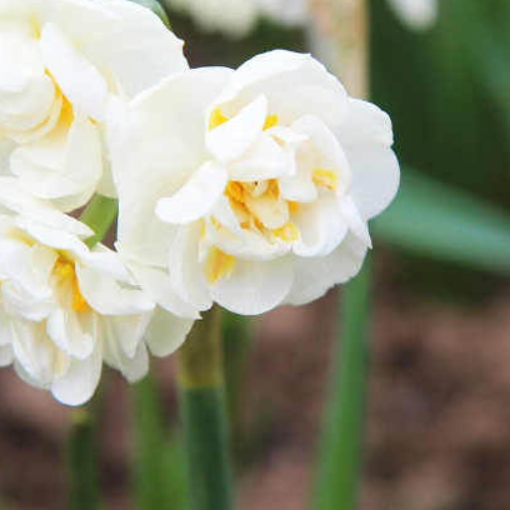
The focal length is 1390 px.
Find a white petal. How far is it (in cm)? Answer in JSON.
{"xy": [160, 156], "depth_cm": 18.9}
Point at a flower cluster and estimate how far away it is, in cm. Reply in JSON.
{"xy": [143, 145], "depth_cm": 18.7}
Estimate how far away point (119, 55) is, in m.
0.197
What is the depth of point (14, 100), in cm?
19.1
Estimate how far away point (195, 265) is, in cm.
18.9
